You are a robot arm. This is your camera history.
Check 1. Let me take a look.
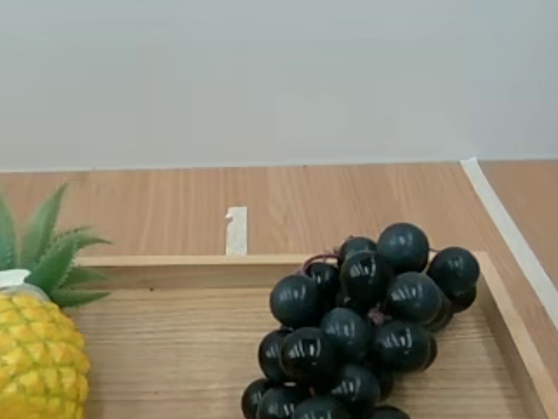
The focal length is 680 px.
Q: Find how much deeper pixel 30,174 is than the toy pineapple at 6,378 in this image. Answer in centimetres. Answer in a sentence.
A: The front-to-back separation from the toy pineapple at 6,378 back to pixel 30,174 is 26 cm.
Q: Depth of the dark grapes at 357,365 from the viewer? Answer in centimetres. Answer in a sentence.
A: As far as I can tell, the dark grapes at 357,365 are 24 cm from the camera.
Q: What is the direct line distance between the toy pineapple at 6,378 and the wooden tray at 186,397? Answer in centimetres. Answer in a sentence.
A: The segment joining the toy pineapple at 6,378 and the wooden tray at 186,397 has a length of 8 cm.
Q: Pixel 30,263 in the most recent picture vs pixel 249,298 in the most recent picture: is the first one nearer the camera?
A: yes
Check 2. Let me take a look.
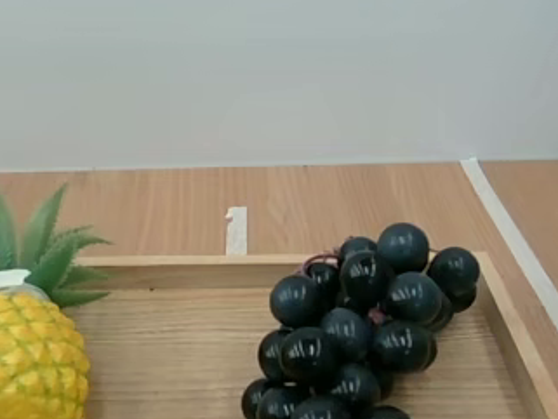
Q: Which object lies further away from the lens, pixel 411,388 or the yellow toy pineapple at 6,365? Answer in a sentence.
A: Of pixel 411,388 and the yellow toy pineapple at 6,365, the more remote from the camera is pixel 411,388.
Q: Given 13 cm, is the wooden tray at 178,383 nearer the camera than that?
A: no
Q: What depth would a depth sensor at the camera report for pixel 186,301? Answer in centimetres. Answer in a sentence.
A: The scene depth at pixel 186,301 is 34 cm.
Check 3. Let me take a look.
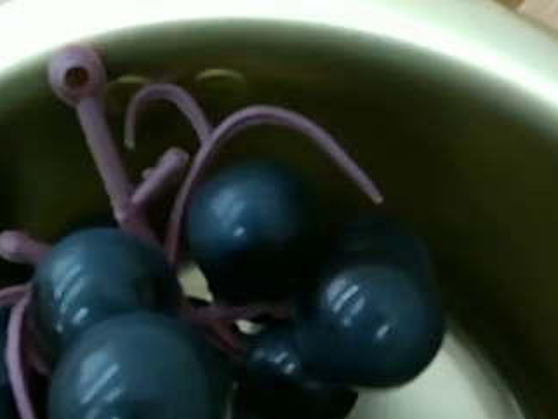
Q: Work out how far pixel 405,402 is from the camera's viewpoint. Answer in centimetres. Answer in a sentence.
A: From where the picture was taken, pixel 405,402 is about 14 cm away.
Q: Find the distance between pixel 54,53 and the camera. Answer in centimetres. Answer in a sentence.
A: The image puts pixel 54,53 at a depth of 10 cm.
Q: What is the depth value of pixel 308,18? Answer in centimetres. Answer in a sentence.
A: The estimated depth of pixel 308,18 from the camera is 10 cm.
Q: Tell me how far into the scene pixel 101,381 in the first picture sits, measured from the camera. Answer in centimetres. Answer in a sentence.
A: The scene depth at pixel 101,381 in the first picture is 29 cm.
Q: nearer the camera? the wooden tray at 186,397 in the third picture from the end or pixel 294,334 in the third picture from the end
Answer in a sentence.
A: Comparing how far the wooden tray at 186,397 in the third picture from the end and pixel 294,334 in the third picture from the end are from the camera, the nearer is pixel 294,334 in the third picture from the end.
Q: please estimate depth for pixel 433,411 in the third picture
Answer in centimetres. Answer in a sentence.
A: Pixel 433,411 in the third picture has a depth from the camera of 14 cm.
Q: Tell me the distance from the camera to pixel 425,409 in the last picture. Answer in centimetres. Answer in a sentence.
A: Pixel 425,409 in the last picture has a depth from the camera of 14 cm.
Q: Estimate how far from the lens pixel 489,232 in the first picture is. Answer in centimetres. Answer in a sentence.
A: Measured from the camera, pixel 489,232 in the first picture is 41 cm away.
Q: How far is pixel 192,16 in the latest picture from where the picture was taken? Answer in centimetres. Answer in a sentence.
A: The scene depth at pixel 192,16 in the latest picture is 10 cm.
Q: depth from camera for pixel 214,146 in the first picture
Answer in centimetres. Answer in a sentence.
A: The estimated depth of pixel 214,146 in the first picture from the camera is 48 cm.
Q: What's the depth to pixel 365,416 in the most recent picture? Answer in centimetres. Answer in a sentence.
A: Relative to the camera, pixel 365,416 in the most recent picture sits at a depth of 14 cm.
